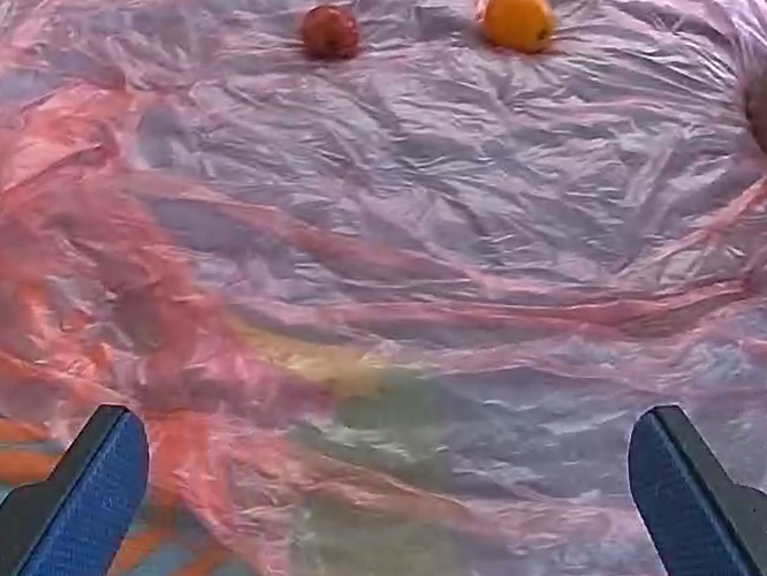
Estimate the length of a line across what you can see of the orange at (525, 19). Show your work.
Real span ≈ 4.2 cm
Edge pixels: (484, 10), (555, 27)
Span in pixels = sqrt((555 - 484)^2 + (27 - 10)^2) = 73 px
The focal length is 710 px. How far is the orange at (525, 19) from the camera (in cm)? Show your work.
Distance from the camera = focal length * real span / span in pixels = 710 * 4.2 / 73 = 40.8 cm
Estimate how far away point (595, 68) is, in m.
0.38
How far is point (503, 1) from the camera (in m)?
0.39
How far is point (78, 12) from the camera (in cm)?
38.6
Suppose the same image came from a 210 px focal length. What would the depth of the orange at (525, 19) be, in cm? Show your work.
Distance from the camera = focal length * real span / span in pixels = 210 * 4.2 / 73 = 12.1 cm
